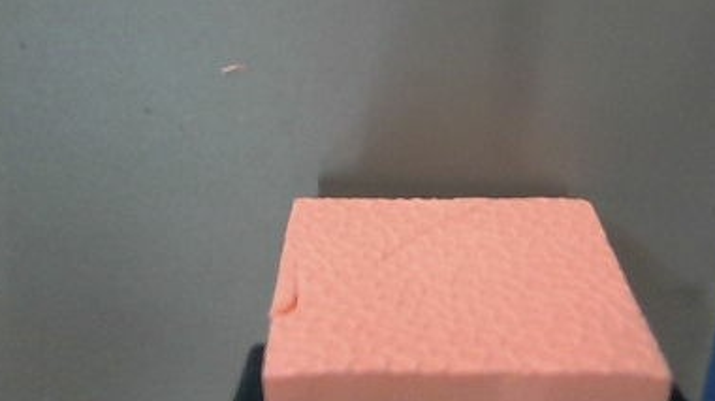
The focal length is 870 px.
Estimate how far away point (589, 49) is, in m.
0.167
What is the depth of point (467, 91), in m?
0.171
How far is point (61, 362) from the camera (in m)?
0.192
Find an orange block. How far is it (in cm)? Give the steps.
Location: (467, 368)
Edges: (266, 360), (663, 360)
Size in the image = 663 − 266 = 397 px
True size ≈ 5.4 cm
Depth = focal length × true size ÷ size in the image = 870 × 5.4 ÷ 397 = 11.8 cm
